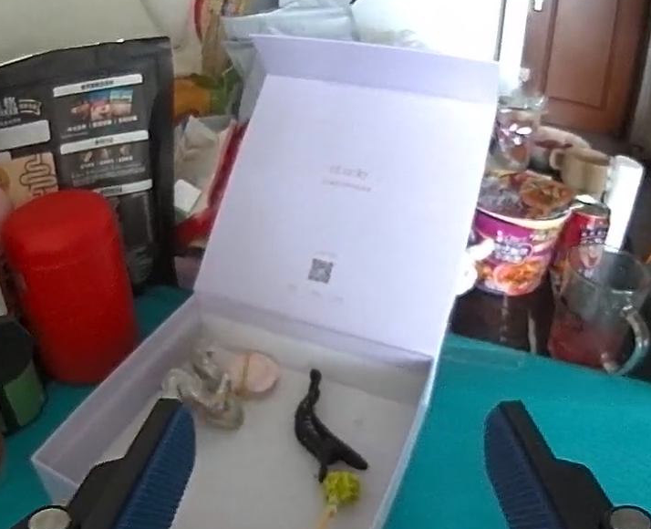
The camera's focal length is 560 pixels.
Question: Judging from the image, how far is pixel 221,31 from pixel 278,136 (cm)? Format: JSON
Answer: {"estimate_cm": 31.7}

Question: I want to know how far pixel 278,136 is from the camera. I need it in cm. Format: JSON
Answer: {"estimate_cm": 50.3}

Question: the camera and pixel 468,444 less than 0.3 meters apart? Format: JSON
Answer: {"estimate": false}

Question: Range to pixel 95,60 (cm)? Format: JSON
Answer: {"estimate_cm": 46.4}

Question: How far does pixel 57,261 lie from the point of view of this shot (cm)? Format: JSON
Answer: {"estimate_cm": 39.8}

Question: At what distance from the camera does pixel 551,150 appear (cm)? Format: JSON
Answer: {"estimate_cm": 90.9}

